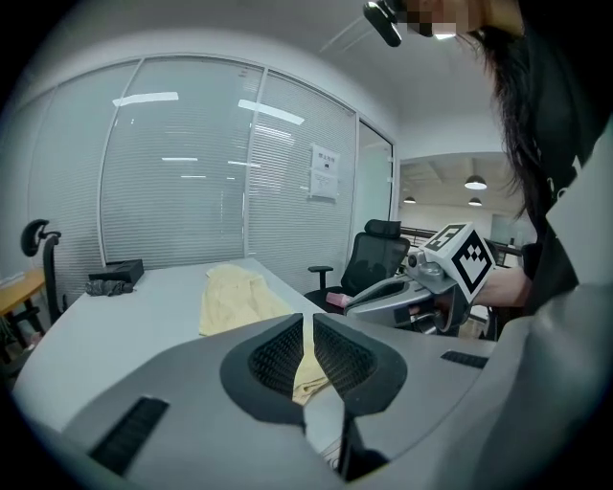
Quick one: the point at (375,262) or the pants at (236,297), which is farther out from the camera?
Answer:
The point at (375,262)
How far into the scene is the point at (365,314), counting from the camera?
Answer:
147 millimeters
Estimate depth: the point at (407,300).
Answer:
132 millimeters
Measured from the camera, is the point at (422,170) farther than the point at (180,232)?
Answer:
Yep
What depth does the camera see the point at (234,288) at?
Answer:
518 millimeters
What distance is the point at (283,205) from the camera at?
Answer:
1099 millimeters
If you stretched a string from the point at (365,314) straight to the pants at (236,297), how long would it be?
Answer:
460 millimeters
